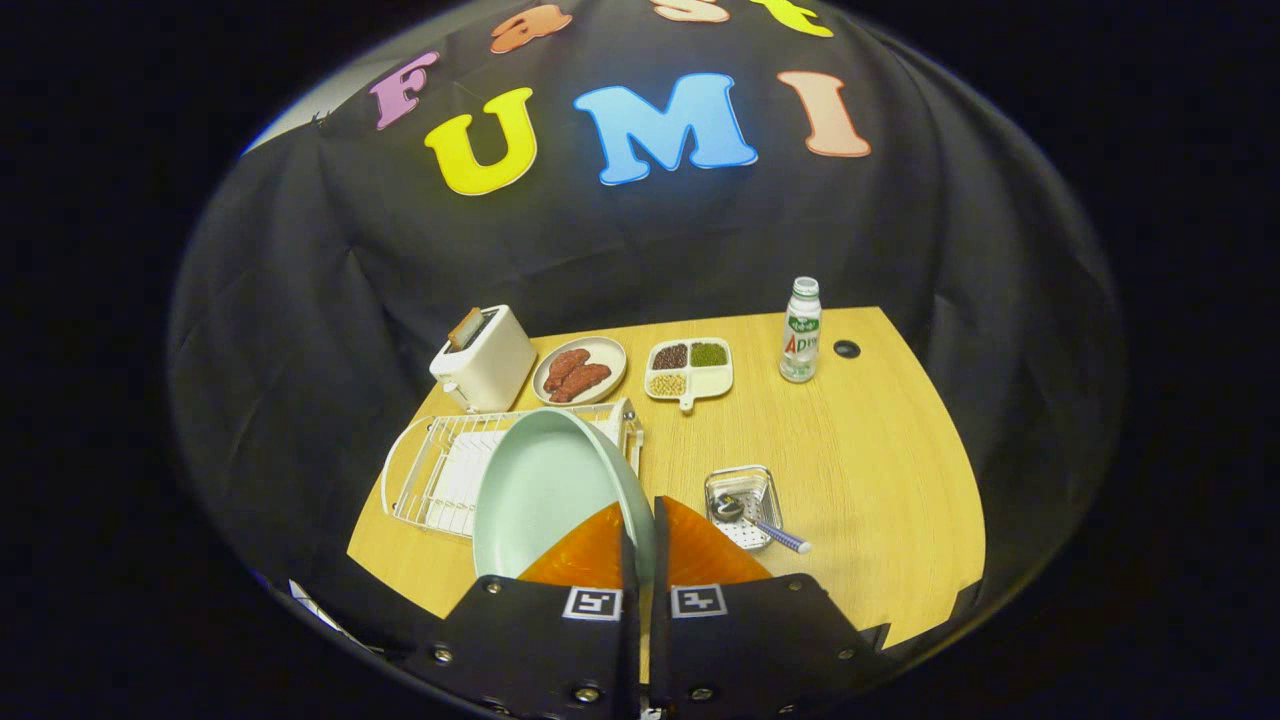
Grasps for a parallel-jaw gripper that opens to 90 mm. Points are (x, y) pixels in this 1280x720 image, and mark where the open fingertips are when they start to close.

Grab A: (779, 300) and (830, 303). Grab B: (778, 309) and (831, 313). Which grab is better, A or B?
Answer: A

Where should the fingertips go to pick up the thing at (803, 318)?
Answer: [[784, 300], [825, 303]]

